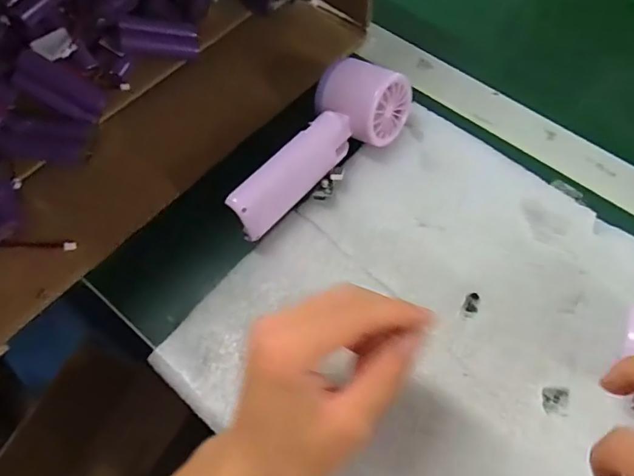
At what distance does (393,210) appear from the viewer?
35.6 cm

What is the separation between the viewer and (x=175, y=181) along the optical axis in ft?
1.243

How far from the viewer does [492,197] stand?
358 mm

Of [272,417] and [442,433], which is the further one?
[442,433]

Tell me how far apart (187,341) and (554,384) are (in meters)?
0.235

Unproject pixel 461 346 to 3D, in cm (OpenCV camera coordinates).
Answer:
(9.3, 7.0, 31.5)

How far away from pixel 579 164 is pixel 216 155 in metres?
0.287

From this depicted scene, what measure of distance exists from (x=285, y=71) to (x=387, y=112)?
129 millimetres

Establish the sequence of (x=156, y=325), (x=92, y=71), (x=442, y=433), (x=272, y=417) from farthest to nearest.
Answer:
(x=92, y=71) > (x=156, y=325) > (x=442, y=433) > (x=272, y=417)

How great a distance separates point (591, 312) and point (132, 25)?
16.56 inches

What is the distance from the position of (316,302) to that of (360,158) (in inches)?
6.82

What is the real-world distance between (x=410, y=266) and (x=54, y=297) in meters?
0.249

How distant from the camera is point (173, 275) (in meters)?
0.366

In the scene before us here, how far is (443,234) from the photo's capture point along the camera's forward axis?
348 millimetres

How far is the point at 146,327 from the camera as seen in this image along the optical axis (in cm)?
34.9

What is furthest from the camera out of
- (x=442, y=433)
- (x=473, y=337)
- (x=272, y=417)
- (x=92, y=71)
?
(x=92, y=71)

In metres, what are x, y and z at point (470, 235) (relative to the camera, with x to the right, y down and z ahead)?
(0.109, -0.002, 0.347)

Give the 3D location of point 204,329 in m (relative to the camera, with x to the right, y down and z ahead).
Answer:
(-0.075, 0.061, 0.325)

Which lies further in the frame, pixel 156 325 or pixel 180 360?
pixel 156 325

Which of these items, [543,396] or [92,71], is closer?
[543,396]

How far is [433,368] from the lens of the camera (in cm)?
30.6

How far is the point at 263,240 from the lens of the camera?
0.349m

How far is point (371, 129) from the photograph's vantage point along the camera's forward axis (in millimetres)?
355
